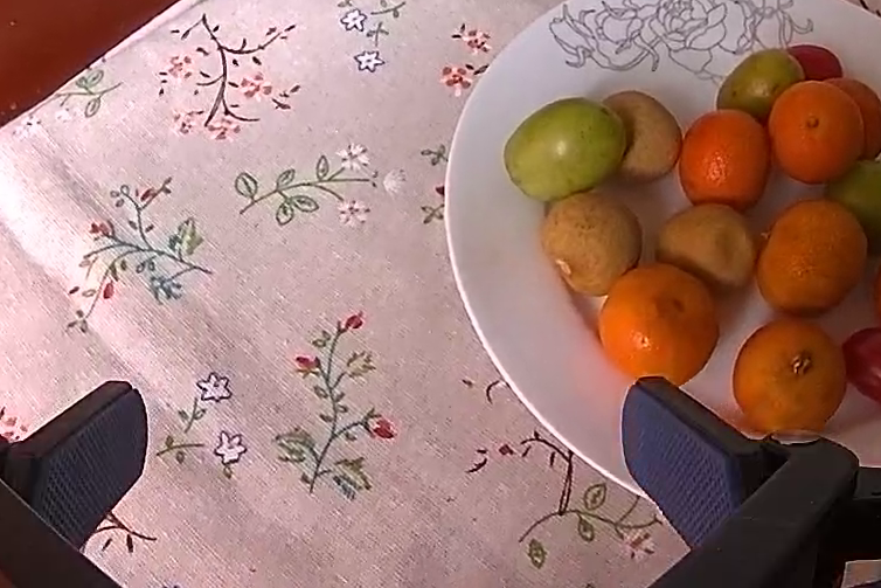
**Question:** Any idea how wide the green fruit at x=570, y=142 is?
**Answer:** 3.5 centimeters.

**Question:** Need to know the nearer one: the white plate or the green fruit at x=570, y=142.
**Answer:** The green fruit.

